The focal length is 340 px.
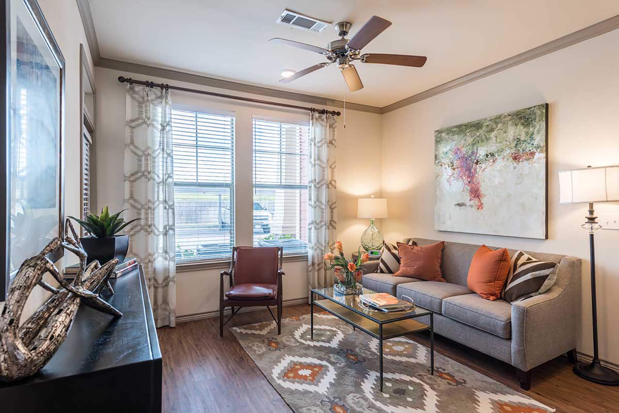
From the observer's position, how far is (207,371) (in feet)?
8.96

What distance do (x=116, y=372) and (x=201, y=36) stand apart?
2928 millimetres

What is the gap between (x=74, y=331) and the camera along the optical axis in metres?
1.03

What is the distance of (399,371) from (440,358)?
0.48m

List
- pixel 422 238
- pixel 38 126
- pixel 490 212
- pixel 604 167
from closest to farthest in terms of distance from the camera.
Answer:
pixel 38 126, pixel 604 167, pixel 490 212, pixel 422 238

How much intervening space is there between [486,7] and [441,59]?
0.91 meters

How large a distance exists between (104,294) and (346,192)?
12.3ft

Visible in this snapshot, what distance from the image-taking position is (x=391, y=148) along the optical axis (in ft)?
16.5

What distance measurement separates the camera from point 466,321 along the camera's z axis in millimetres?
2834

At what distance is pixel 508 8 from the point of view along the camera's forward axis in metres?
2.52

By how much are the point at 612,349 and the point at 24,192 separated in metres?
3.88

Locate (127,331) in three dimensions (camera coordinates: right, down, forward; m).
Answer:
(-0.55, 0.38, 1.03)

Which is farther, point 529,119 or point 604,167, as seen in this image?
point 529,119

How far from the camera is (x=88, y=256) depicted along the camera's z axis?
5.70 feet

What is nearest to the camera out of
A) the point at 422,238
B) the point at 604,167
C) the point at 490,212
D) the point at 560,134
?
the point at 604,167

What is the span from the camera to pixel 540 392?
241 centimetres

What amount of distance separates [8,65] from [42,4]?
70cm

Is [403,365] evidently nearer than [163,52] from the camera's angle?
Yes

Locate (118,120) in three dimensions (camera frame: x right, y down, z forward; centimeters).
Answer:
(-198, -89, 354)

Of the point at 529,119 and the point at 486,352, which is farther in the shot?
the point at 529,119

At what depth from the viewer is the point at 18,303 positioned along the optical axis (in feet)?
2.36

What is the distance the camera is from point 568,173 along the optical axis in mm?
2658

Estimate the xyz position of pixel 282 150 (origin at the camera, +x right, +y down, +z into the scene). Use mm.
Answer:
(-359, -736, 4492)
